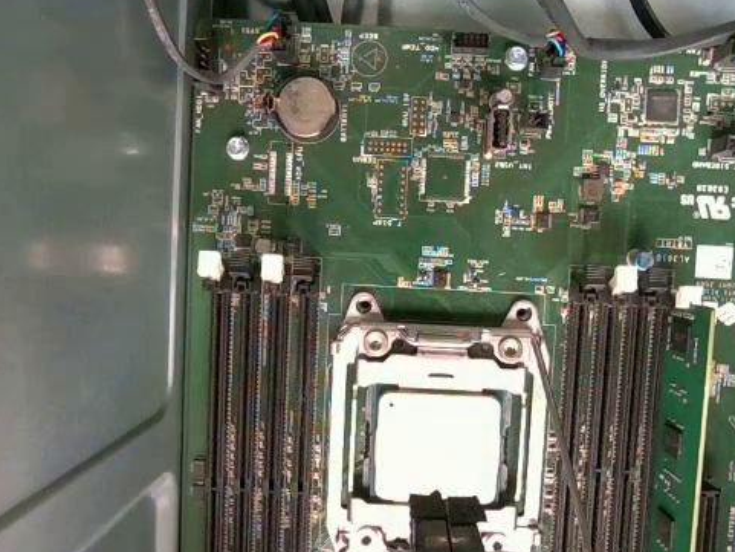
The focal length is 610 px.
real distance the surface at <584, 188> to the surface at <676, 138> (m)	0.04
real distance the surface at <372, 297> to the surface at <327, 141> (m)	0.06
real distance the surface at <323, 107> to the surface at <505, 453> (m)	0.13
the surface at <372, 297> z distance from camera (m)	0.21
depth at the surface at <323, 107> (m)	0.21
the surface at <327, 141> depth estimate (m)	0.21
sensor-to-surface at <505, 453> distance (m)	0.21
